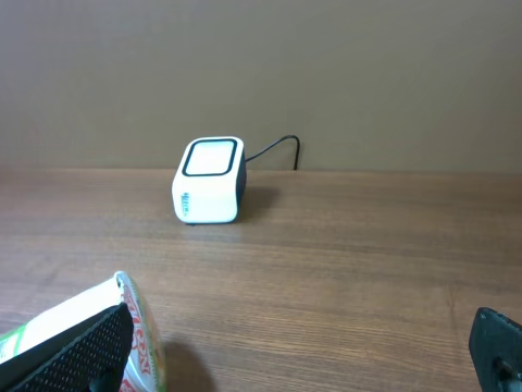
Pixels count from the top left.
the pale green packet near 144,375 z-depth: 22.7 cm.
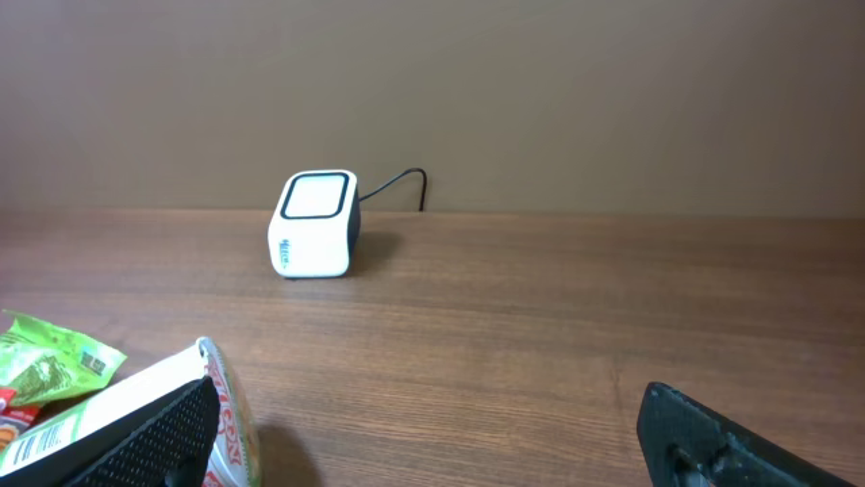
the pale green packet near 58,364 z-depth: 33.0 cm.
